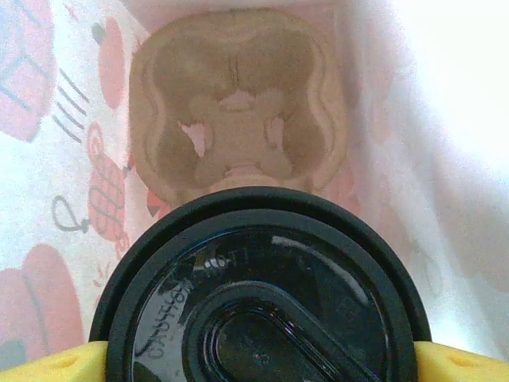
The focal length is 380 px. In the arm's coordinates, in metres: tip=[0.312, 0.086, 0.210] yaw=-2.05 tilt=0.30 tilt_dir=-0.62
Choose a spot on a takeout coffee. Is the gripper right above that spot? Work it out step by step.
Takeout coffee: pixel (259, 333)
Spot straight below the gripper: (261, 361)
Gap right in the picture ≈ -0.001 m
Gap up in the picture ≈ 0.010 m
Picture right, in the arm's axes = (cos(yaw), sin(yaw)) = (cos(-2.05), sin(-2.05)) = (-0.461, -0.887)
Picture up, in the arm's axes = (-sin(yaw), cos(yaw)) = (0.887, -0.461)
Move = gap right · picture right + gap up · picture up = -0.001 · (-0.461, -0.887) + 0.010 · (0.887, -0.461) = (0.009, -0.004) m
Target = tip + move = (0.312, 0.086) + (0.009, -0.004) = (0.321, 0.082) m
Distance to move = √(0.009² + (-0.004)²) = 0.010 m
Lined up (within 0.02 m)? 0.010 < 0.02, so yes
